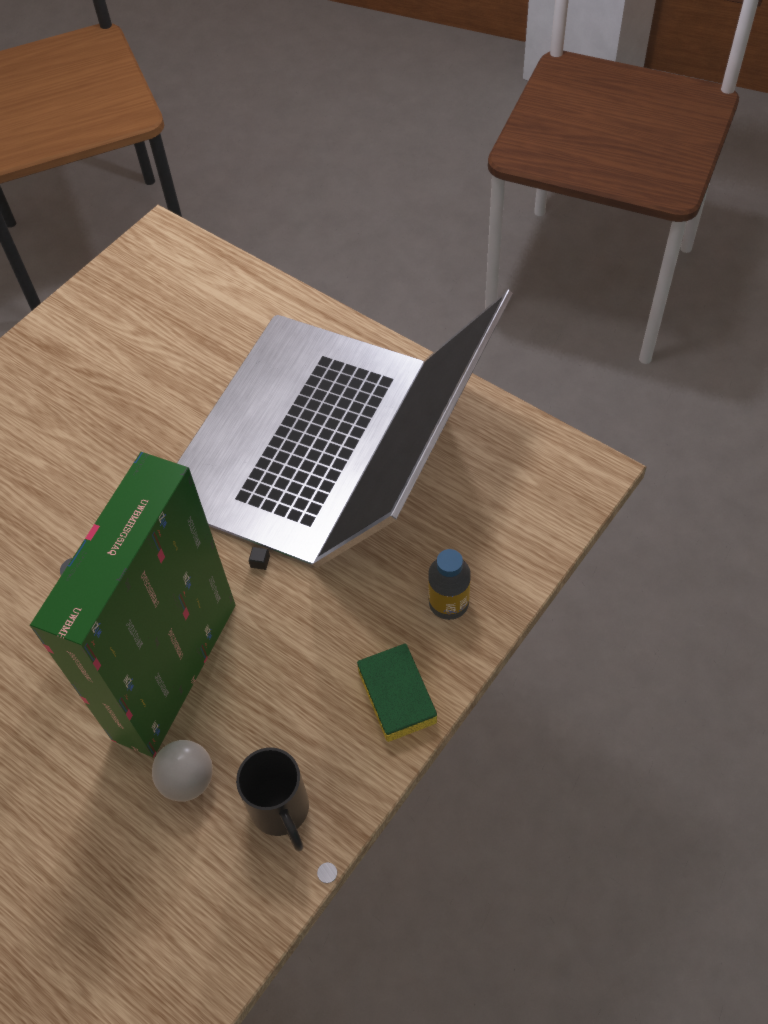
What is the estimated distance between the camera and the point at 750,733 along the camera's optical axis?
2.04 meters

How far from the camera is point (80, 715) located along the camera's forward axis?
1287 mm

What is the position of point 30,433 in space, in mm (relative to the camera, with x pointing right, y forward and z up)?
(-492, 1513, 109)

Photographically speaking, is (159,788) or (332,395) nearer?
(159,788)

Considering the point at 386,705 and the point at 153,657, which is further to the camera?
the point at 386,705

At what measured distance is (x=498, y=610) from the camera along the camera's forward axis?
1338 millimetres

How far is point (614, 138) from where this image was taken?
2.25 meters

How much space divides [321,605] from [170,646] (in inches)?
8.74

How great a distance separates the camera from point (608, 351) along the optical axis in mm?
2540

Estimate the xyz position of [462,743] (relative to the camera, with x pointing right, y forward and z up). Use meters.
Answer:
(0.148, 2.048, -0.436)

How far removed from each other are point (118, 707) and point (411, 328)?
1.64 meters

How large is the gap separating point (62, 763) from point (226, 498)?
0.39 meters

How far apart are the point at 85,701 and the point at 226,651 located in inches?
8.15

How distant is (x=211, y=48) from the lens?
3.22 metres

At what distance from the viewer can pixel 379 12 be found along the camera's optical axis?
327.8cm

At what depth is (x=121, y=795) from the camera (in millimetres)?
1233

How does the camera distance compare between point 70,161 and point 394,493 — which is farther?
point 70,161

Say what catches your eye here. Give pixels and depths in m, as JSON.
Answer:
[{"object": "coin", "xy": [327, 872], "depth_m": 1.176}, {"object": "laptop", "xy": [326, 435], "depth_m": 1.474}]
